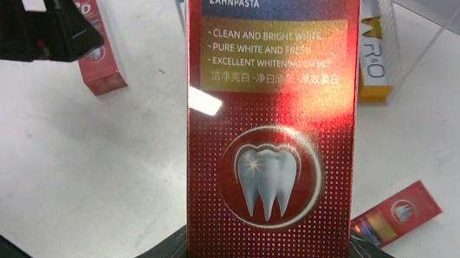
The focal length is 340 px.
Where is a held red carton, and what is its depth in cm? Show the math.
Pixel: (269, 145)
Opposite edges: (188, 140), (353, 144)
Span in pixels = sqrt((353 - 188)^2 + (144 - 140)^2) = 165 px
Real span ≈ 5.2 cm
Distance = focal length * real span / span in pixels = 340 * 5.2 / 165 = 10.7 cm
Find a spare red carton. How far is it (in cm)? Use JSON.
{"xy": [396, 214], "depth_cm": 47.6}
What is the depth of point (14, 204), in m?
0.506
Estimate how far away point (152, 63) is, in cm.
57.6
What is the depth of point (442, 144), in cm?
55.0
